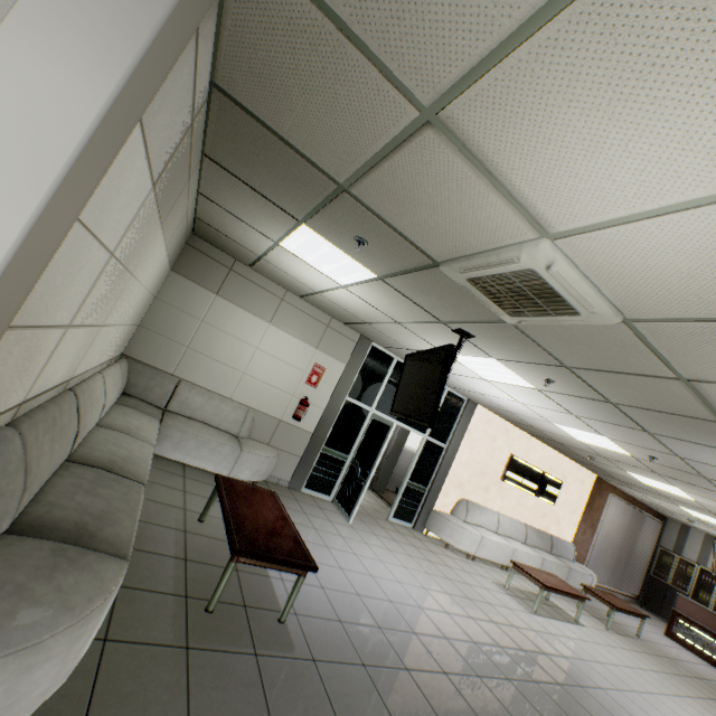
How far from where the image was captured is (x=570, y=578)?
9508 mm

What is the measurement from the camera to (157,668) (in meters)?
2.14

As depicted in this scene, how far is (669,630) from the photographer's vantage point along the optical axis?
972cm

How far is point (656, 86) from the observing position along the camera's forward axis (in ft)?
3.91

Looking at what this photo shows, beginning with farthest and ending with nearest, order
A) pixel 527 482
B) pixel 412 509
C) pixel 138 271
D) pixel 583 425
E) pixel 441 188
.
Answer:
pixel 527 482, pixel 412 509, pixel 583 425, pixel 138 271, pixel 441 188

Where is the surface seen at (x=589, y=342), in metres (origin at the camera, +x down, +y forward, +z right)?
(-0.13, 3.12, 2.01)

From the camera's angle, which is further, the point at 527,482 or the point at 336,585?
the point at 527,482

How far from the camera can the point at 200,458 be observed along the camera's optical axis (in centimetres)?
524

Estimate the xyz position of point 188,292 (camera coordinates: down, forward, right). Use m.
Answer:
(-1.07, 5.83, -2.76)

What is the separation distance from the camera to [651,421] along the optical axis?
427 cm

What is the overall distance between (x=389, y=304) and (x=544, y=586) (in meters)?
6.04

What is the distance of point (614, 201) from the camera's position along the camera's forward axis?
5.50 feet

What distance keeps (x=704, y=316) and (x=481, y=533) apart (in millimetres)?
7367

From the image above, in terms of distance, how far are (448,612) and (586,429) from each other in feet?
12.2

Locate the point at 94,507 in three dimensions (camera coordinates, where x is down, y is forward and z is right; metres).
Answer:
(0.94, 2.26, -1.66)

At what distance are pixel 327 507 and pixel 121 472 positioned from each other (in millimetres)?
4500

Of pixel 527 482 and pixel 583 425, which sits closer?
pixel 583 425

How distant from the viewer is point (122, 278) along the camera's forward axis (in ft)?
9.11

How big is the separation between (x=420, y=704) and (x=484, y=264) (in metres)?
3.50

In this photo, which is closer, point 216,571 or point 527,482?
point 216,571

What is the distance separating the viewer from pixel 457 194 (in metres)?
2.11

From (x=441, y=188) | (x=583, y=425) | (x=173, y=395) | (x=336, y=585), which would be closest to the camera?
(x=441, y=188)

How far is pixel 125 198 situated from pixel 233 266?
4.37m
